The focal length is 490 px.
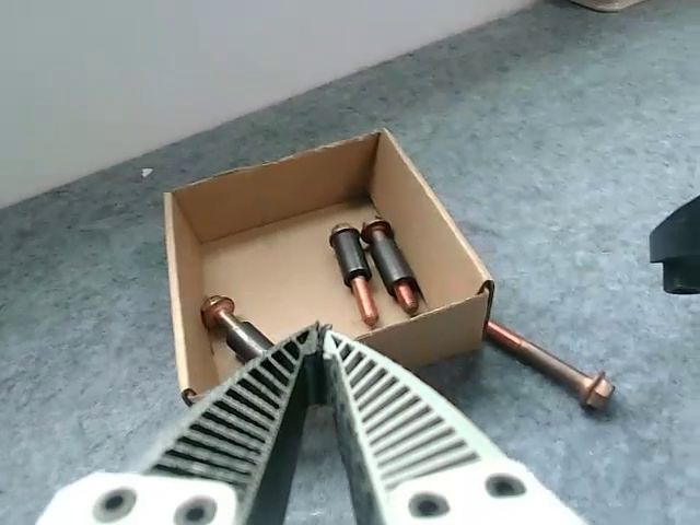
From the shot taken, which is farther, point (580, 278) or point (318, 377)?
point (580, 278)

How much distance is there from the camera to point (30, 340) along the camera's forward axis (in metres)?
0.318

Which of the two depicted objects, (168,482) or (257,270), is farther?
(257,270)

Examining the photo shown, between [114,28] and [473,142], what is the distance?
29.5cm

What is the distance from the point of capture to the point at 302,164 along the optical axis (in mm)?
337

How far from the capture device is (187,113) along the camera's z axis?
44.9cm

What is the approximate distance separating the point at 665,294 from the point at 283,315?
221mm

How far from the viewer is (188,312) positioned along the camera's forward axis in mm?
264

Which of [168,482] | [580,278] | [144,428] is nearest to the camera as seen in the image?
[168,482]

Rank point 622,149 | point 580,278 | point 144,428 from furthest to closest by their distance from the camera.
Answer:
point 622,149
point 580,278
point 144,428

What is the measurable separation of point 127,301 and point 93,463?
0.109m

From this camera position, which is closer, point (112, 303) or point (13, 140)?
point (112, 303)

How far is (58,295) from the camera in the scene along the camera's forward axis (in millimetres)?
342

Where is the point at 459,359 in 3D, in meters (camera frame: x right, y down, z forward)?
(0.060, 0.053, 0.270)

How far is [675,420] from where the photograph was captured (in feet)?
0.767

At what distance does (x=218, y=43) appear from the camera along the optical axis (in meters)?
0.426

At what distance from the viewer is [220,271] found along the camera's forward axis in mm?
335

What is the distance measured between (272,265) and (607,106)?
1.011ft

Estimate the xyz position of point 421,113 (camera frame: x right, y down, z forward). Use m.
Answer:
(0.064, -0.133, 0.440)

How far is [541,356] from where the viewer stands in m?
0.257

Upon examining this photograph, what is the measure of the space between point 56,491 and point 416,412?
0.239m

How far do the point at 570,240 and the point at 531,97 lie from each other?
0.176 metres

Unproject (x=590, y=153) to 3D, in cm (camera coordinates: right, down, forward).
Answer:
(18.1, -8.2, 37.3)
